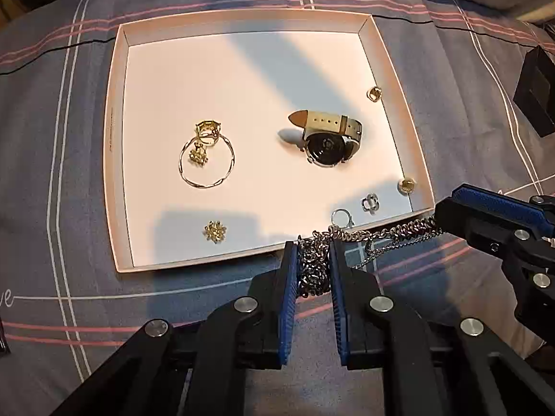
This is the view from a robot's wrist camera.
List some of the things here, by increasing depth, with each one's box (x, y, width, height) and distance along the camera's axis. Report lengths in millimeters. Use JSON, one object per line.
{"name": "wristwatch", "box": [289, 110, 73, 56], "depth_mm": 284}
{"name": "white shallow box", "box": [103, 9, 331, 263], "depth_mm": 291}
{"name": "silver ring", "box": [361, 193, 18, 22], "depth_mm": 293}
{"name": "gold ring", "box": [398, 177, 18, 19], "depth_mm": 303}

